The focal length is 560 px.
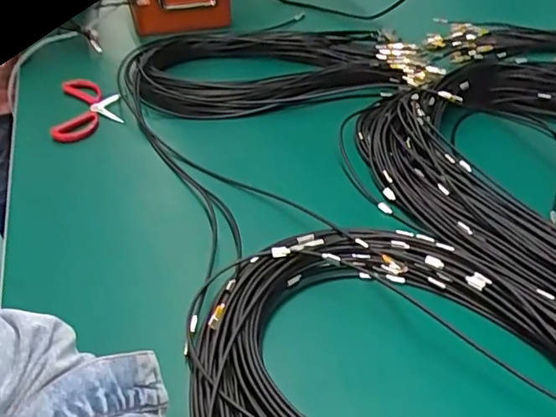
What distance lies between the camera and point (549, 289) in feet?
1.661

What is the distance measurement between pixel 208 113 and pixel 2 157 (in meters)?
0.447

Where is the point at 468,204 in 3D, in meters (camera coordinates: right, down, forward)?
(0.201, -0.004, 0.590)

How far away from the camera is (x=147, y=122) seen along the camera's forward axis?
0.787 metres

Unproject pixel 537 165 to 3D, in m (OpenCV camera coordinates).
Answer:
(0.323, -0.054, 0.695)

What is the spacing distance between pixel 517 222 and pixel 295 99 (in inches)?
15.19

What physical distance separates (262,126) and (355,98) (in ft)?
0.488

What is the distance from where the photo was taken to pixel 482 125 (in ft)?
2.597

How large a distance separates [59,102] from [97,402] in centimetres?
65.4

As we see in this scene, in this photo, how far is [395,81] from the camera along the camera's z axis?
0.845 metres

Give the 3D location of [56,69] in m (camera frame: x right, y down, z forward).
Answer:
(-0.368, -0.231, 0.929)

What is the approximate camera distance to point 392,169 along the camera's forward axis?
2.132 ft

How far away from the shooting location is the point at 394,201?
632mm

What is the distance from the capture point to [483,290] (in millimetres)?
502

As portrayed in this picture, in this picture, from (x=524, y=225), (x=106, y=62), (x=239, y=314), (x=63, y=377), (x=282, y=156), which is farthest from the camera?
(x=106, y=62)

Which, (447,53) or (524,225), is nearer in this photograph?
(524,225)

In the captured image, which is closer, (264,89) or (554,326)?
(554,326)

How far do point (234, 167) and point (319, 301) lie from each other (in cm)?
38.8

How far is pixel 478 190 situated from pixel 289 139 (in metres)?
0.296

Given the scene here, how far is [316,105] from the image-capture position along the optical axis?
0.833 metres

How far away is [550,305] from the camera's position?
19.15 inches

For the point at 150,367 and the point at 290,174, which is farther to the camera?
the point at 290,174

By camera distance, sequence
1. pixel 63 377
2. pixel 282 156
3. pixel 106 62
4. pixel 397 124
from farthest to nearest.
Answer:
pixel 106 62 > pixel 282 156 > pixel 397 124 > pixel 63 377
